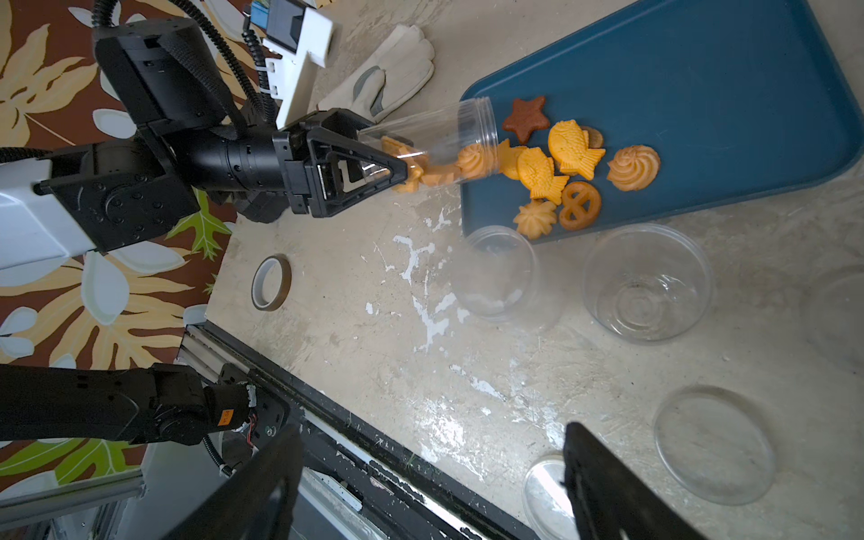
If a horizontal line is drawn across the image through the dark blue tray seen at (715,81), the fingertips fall below it.
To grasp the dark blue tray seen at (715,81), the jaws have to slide right.
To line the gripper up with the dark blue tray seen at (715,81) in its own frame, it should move 25.1 centimetres right and 10.7 centimetres up.
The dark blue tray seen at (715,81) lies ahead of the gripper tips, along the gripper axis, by 24.9 centimetres.
